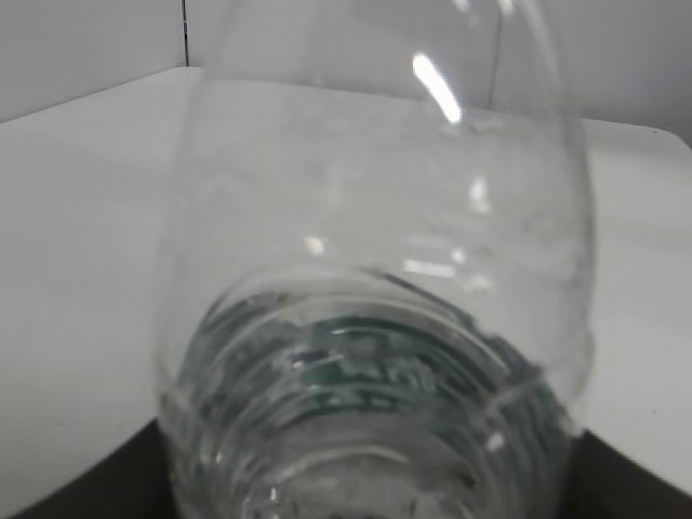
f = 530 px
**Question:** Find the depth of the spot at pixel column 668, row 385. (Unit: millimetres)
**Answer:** 232mm.

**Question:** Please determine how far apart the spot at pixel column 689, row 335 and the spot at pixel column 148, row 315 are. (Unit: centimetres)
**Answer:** 26.1cm.

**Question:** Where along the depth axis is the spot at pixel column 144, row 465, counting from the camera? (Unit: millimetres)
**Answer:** 78mm.

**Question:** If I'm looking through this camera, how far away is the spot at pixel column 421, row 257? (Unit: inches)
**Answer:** 12.2in.

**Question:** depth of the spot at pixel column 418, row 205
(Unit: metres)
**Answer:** 0.369m.

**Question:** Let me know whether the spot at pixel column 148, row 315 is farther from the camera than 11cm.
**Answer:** Yes.

